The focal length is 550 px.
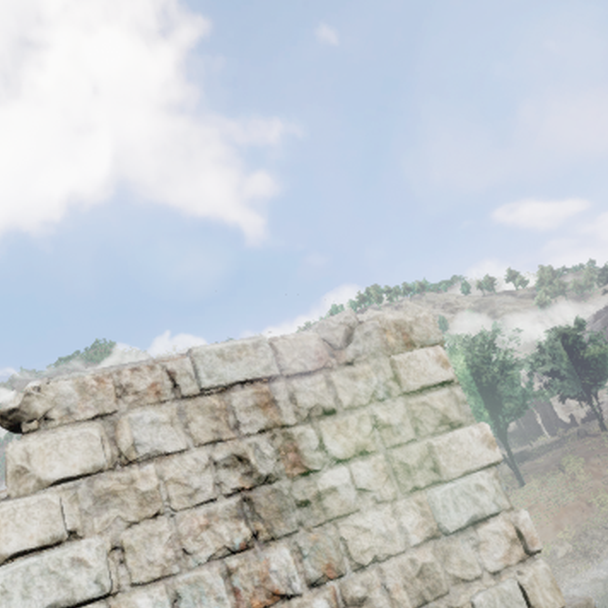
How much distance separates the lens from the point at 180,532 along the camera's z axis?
13.1 ft

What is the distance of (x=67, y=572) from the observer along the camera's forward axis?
3498 mm

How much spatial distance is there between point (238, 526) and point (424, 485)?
5.92ft

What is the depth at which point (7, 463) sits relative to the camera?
3635 millimetres

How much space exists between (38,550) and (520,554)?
4.13 m

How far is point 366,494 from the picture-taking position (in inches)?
188

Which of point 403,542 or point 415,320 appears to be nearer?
point 403,542

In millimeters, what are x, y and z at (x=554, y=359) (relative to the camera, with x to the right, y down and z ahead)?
(22261, 5339, 52392)

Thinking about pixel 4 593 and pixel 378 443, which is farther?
pixel 378 443

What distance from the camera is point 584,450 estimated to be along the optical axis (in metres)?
46.4

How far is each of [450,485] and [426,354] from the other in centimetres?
126

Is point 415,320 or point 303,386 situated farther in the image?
point 415,320

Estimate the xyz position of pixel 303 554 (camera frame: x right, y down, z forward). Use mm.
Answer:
(-30, 1999, 4314)

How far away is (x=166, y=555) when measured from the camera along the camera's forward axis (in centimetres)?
387

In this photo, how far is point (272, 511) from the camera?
14.3 ft

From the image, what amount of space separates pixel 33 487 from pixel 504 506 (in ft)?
13.6

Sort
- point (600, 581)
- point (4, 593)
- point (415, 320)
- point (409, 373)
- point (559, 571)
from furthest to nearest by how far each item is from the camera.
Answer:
1. point (559, 571)
2. point (600, 581)
3. point (415, 320)
4. point (409, 373)
5. point (4, 593)

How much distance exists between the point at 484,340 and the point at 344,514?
41759mm

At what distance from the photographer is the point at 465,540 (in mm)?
4991

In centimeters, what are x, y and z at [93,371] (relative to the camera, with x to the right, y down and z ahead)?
(-172, 57, 424)

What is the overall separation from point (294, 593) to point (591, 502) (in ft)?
138

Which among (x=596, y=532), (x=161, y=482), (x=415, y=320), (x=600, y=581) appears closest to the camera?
(x=161, y=482)

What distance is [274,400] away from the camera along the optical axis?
477cm
